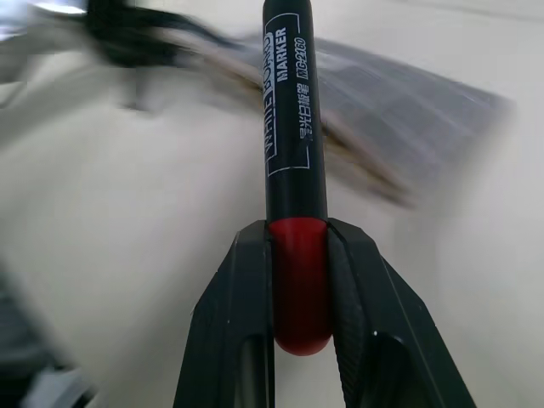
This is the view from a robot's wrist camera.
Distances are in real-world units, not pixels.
The direct distance between point (457,93) and point (395,205) works out to 4.0 inches.
The distance from point (321,205) to point (264,46) is 2.3 inches.
From the look of it, point (237,267) is 2.7 inches from the camera.
Relative to the camera, point (395,205) sits at a depth of 7.2 inches.
The distance of point (371,262) from point (278,274) is about 0.9 inches.
The additional distance from the camera to point (264,46), beyond point (278,274), is 1.2 inches.
Measured from the camera, point (321,205) is 3.7 inches away.
